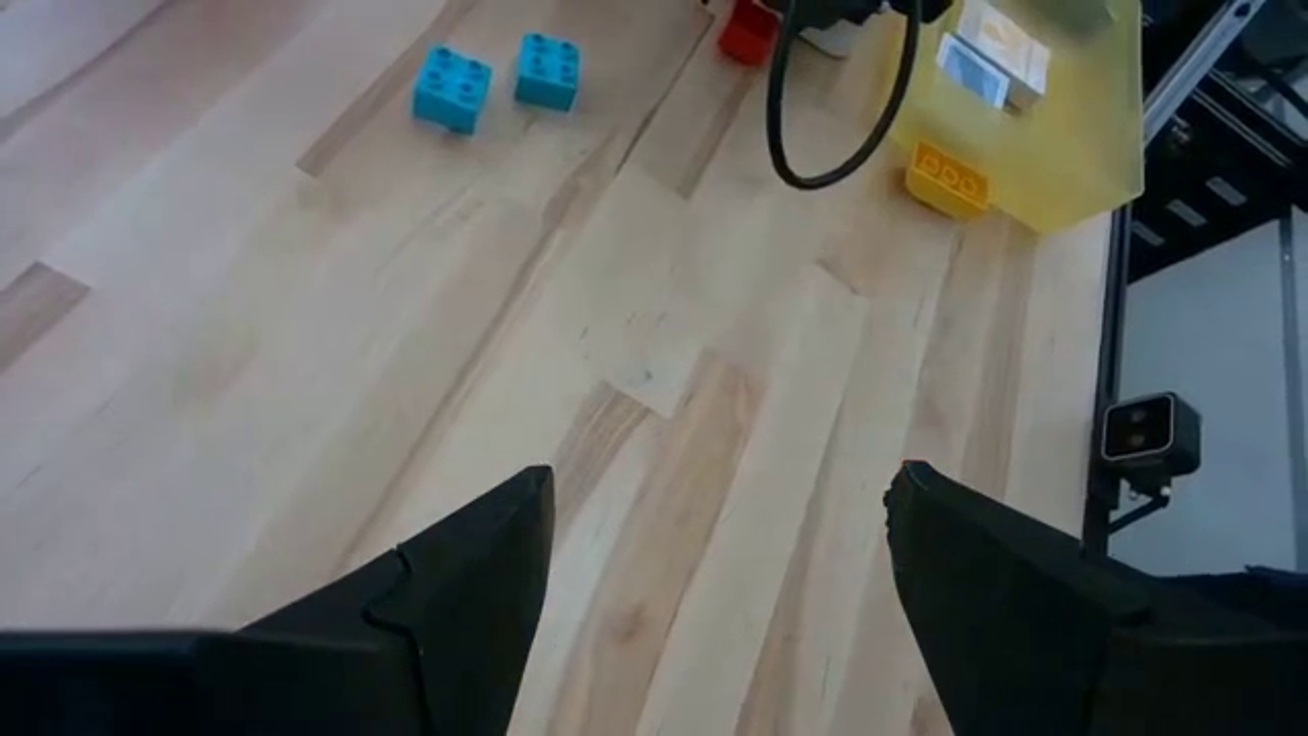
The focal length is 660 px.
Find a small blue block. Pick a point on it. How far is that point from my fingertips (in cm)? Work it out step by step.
Where the fingertips would meet: at (721, 490), depth ≈ 11.0 cm
Small blue block: at (546, 54), depth ≈ 36.7 cm
Ahead = object depth − fingertip depth = 36.7 − 11.0 = 25.7 cm
Right of the fingertips ≈ -7.3 cm
Down from the fingertips ≈ -19.7 cm
Distance = √(ahead² + right² + down²) = √(25.7² + (-7.3)² + (-19.7)²) = 33.2 cm
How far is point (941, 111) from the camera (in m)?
0.441
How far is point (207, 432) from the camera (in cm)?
26.5
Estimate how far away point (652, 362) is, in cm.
34.8
